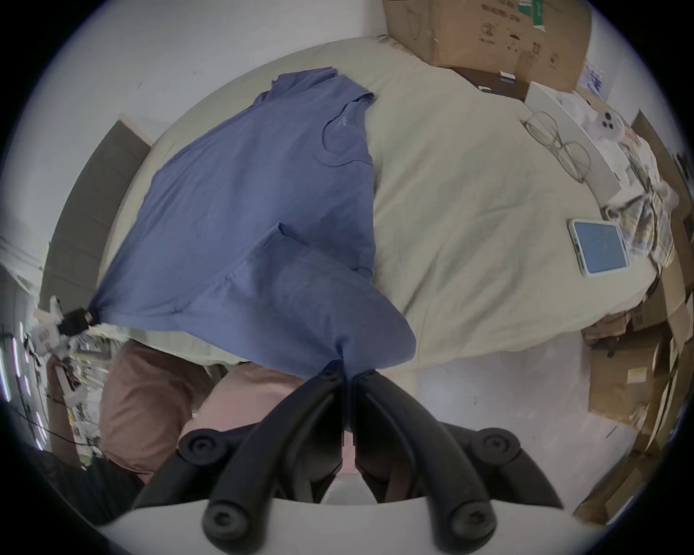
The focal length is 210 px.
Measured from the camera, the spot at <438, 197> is 7.7 inches away.
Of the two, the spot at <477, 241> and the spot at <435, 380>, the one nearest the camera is the spot at <477, 241>.
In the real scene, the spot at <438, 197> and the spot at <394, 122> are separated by 5.8 inches, point to point.
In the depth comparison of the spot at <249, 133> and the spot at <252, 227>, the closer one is the spot at <252, 227>.
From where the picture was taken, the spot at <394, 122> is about 9.4 inches away.
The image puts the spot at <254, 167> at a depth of 9.7 inches.
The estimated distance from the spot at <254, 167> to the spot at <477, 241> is 11.7 inches.
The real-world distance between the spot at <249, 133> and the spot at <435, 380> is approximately 29.8 inches.
